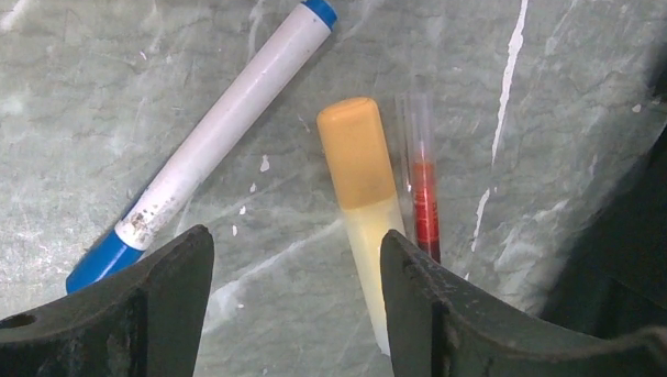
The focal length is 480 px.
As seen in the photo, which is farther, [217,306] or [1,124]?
[217,306]

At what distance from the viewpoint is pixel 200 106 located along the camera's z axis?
17.7 cm

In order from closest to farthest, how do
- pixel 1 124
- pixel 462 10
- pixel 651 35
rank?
pixel 1 124, pixel 462 10, pixel 651 35

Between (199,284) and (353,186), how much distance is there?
0.244 feet

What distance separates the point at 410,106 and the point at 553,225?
0.331 feet

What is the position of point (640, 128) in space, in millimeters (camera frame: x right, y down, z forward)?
(144, -29, 227)

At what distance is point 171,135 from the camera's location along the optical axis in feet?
0.583

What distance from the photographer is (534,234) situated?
23.1 centimetres

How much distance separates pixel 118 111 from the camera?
0.171m

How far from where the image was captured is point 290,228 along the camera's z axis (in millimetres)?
201

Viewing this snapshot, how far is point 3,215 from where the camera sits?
0.565 ft

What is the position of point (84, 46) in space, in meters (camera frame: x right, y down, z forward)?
(-0.088, -0.050, 0.162)

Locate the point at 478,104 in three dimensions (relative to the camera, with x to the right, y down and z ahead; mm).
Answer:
(62, -36, 204)

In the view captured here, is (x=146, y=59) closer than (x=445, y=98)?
Yes

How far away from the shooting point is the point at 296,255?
0.673 ft

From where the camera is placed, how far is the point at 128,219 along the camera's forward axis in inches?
6.75

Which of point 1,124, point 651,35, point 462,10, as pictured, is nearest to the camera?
point 1,124

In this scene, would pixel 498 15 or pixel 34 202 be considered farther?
pixel 498 15

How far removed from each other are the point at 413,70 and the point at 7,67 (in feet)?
0.492

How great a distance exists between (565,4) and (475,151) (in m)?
0.071

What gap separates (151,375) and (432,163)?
0.457ft

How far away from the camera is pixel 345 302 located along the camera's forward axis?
0.716 feet

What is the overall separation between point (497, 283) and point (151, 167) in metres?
0.169
